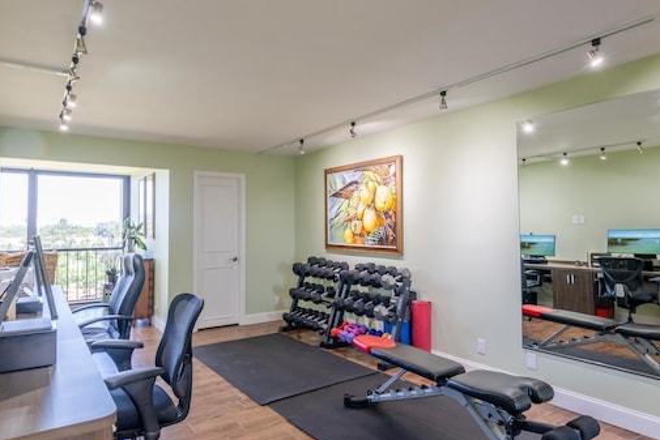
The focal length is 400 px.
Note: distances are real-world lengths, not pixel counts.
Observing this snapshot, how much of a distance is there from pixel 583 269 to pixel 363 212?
2.37 m

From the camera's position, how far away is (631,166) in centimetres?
319

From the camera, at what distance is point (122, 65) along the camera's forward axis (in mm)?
2824

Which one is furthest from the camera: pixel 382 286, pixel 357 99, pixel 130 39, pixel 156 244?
pixel 156 244

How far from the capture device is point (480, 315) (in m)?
3.80

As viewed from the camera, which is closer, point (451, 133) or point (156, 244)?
point (451, 133)

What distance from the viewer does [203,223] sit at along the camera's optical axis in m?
5.59

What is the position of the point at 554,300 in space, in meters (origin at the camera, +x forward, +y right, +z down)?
(3.50, 1.90, 0.70)

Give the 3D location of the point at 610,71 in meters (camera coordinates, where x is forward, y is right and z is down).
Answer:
(3.07, 2.01, -1.07)

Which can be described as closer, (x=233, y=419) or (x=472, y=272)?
(x=233, y=419)

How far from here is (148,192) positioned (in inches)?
236

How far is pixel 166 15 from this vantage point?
221 cm

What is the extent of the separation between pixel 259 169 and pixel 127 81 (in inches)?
120

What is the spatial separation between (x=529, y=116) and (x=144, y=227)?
5496mm

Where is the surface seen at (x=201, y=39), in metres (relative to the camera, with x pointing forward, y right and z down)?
(2.50, -0.81, -1.13)

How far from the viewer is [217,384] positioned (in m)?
3.53

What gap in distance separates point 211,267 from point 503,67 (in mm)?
4344

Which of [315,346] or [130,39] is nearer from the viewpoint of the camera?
[130,39]

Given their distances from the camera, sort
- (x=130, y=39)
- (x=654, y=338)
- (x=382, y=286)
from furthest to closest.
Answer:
(x=382, y=286), (x=654, y=338), (x=130, y=39)

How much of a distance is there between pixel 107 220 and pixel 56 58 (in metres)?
4.54

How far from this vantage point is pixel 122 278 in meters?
3.27

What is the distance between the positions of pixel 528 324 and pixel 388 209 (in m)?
1.88

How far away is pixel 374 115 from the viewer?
13.7 feet
